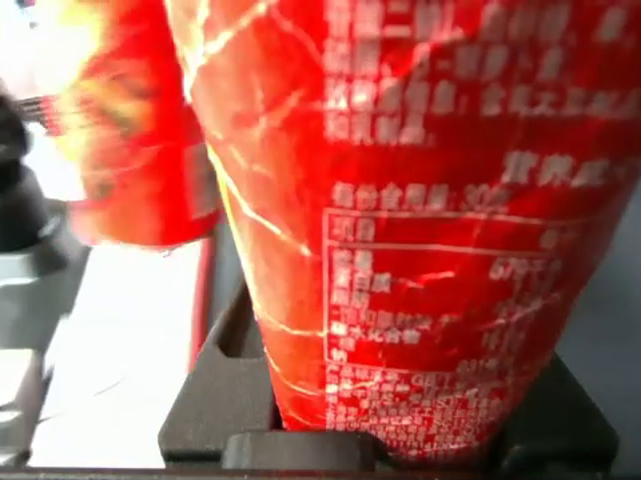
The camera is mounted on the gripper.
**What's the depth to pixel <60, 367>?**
399 millimeters

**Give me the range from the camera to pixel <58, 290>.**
439 millimeters

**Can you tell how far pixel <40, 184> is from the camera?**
464 millimeters

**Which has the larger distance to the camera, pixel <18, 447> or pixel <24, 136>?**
Pixel <24, 136>

